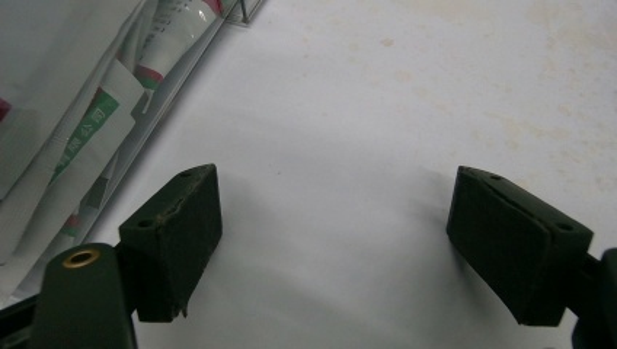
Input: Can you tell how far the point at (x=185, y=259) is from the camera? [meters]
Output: 0.070 m
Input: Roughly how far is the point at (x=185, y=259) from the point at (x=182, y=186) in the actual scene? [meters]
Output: 0.017 m
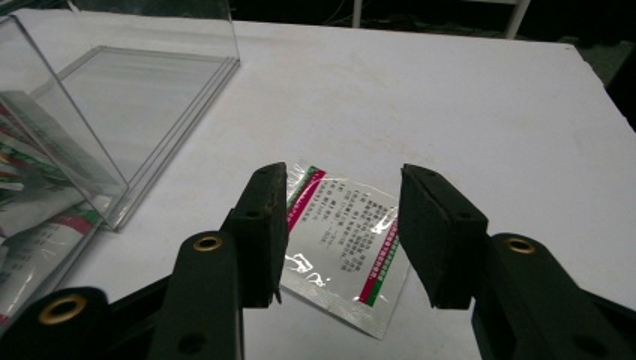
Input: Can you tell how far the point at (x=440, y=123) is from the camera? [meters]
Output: 0.238 m
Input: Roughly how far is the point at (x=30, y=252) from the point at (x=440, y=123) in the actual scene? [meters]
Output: 0.250 m
